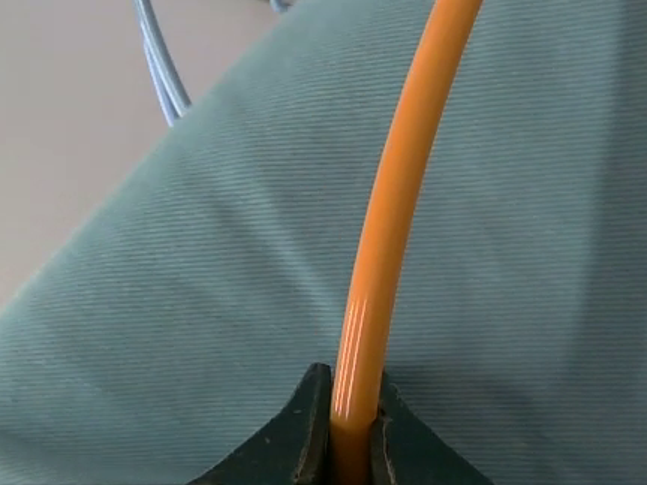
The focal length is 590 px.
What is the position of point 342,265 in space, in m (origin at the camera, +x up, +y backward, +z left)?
(-0.006, -0.154, -0.005)

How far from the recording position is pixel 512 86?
159 millimetres

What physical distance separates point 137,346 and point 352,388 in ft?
0.269

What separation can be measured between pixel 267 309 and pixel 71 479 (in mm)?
70

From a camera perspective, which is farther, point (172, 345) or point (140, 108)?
point (140, 108)

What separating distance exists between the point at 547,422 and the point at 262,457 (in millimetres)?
87

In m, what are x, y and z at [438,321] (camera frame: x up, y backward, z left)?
(-0.020, -0.148, -0.029)

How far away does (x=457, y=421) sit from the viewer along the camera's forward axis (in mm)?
142

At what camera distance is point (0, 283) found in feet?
2.764

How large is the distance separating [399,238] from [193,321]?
7.9 cm

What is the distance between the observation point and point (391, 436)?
0.092 m

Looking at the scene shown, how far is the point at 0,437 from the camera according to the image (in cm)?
16.1

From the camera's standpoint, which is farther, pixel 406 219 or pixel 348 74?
pixel 348 74

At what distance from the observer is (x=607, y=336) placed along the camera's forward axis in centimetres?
14.2

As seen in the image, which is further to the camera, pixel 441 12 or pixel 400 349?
pixel 400 349

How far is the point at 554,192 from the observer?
0.150 metres

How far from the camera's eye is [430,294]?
14.9 cm
